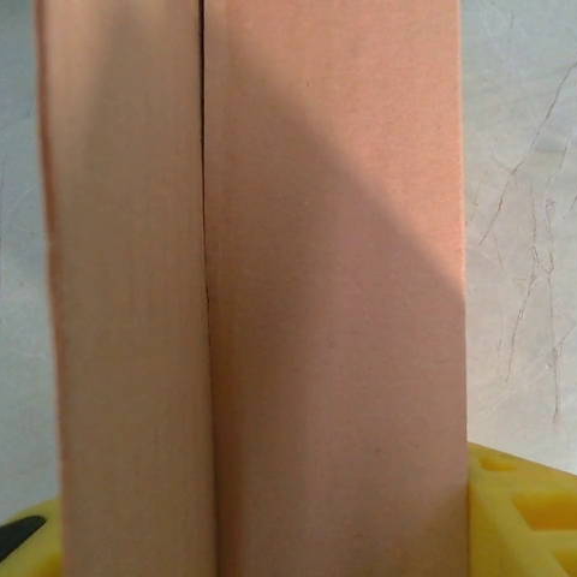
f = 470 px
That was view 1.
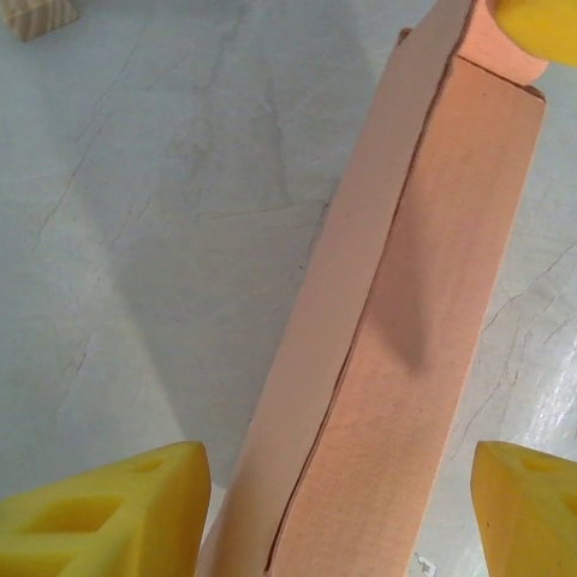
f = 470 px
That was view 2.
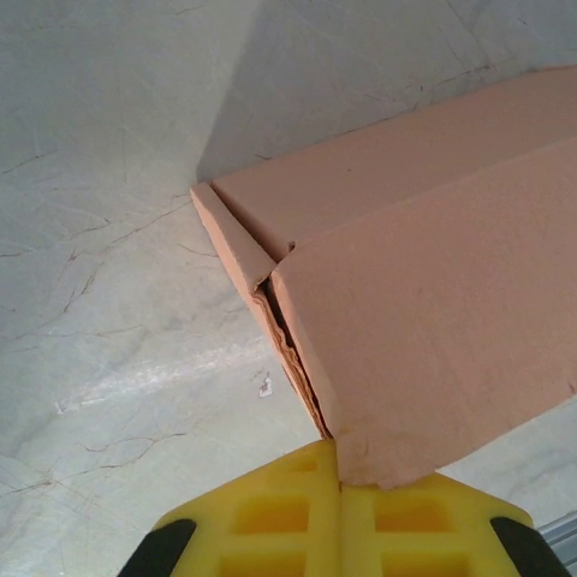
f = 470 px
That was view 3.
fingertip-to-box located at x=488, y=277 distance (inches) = 1.8
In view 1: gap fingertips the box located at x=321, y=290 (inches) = 1.7
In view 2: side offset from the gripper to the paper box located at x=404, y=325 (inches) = right: 0.5
